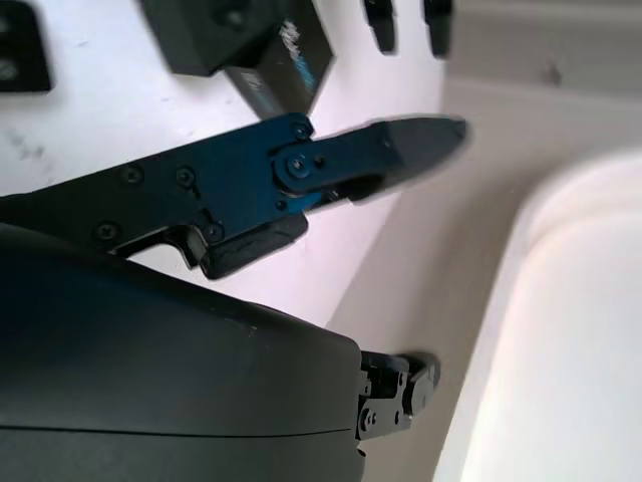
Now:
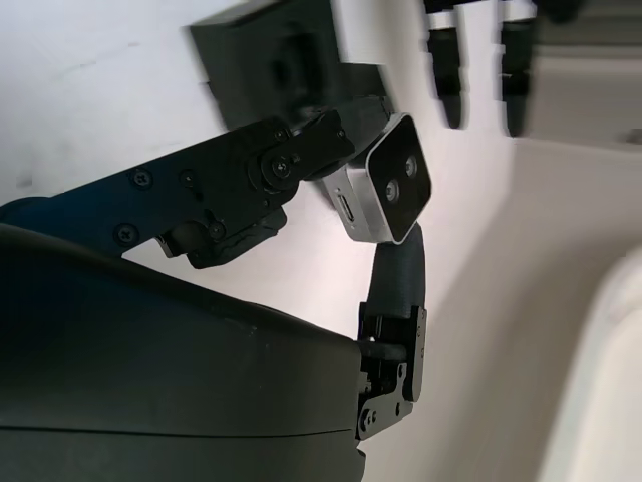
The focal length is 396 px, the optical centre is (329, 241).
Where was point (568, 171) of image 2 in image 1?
[491, 115]
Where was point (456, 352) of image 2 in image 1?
[389, 279]
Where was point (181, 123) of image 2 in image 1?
[114, 23]
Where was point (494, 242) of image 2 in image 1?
[424, 181]
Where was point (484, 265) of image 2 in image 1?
[415, 202]
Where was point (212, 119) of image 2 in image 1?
[145, 24]
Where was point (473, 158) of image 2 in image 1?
[404, 96]
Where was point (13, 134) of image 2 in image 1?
out of view
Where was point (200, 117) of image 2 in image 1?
[133, 20]
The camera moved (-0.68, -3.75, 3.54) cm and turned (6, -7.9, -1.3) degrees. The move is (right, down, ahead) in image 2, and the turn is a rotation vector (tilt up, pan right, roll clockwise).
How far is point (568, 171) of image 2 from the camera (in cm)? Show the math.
Match in image 1: (491, 115)
Lens distortion: small
Corrected for the turn = (491, 115) rotated by (-6, 7.9, 1.3) degrees = (556, 157)
Parallax in y = 157 - 171 = -14 px
Pixels from centre = 157 - 241 = -84 px
Depth = (focal length * move down - pixels from centre * move ahead) / parallax = (396 * (-3.75) - (-84) * 3.54) / (-14) = (-1485 - (-297.36)) / (-14) = -1187.64 / (-14) = 84.8 cm
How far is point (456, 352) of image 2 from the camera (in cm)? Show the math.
Match in image 1: (389, 279)
Lens distortion: small
Corrected for the turn = (389, 279) rotated by (-6, 7.9, 1.3) degrees = (447, 325)
Parallax in y = 325 - 352 = -27 px
Pixels from centre = 325 - 241 = 84 px
Depth = (focal length * move down - pixels from centre * move ahead) / parallax = (396 * (-3.75) - 84 * 3.54) / (-27) = (-1485 - 297.36) / (-27) = -1782.36 / (-27) = 66.0 cm
